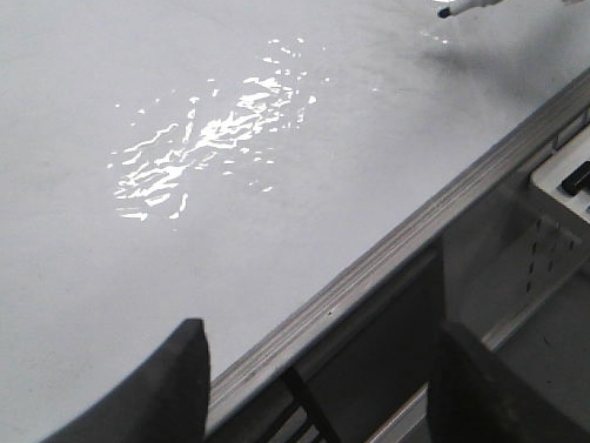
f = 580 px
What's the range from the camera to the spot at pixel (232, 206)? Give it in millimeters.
approximately 290 mm
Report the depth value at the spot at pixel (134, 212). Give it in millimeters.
approximately 274 mm
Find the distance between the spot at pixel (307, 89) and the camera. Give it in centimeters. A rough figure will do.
approximately 30 cm
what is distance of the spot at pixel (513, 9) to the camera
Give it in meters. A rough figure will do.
approximately 0.33 m
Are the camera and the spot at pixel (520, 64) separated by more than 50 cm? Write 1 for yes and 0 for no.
0
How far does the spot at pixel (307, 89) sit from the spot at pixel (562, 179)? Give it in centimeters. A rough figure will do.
approximately 30 cm
